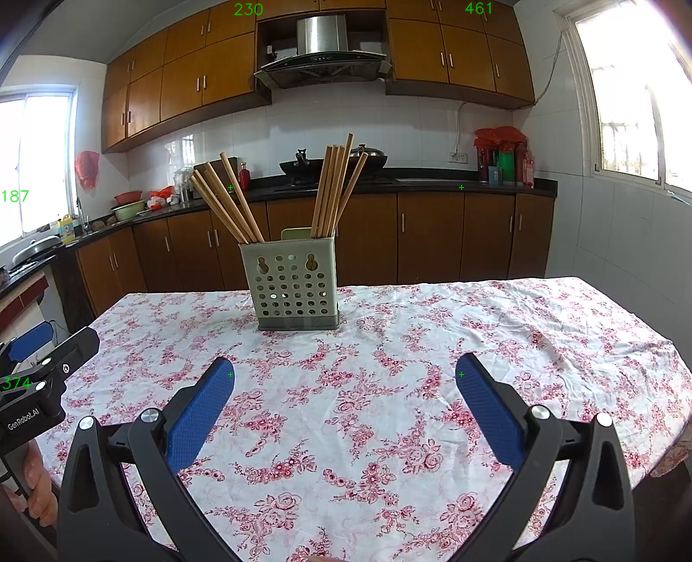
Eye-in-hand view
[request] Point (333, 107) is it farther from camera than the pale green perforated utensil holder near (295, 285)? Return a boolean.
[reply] true
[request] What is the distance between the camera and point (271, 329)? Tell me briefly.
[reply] Its depth is about 0.383m.
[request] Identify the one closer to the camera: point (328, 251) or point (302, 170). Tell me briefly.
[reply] Point (328, 251) is in front.
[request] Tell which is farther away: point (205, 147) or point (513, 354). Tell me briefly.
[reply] Point (205, 147) is farther.
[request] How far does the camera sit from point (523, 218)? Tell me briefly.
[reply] 1.374m, roughly.
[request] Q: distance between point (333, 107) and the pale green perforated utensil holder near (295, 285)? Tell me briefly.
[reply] It comes to 1.803m.
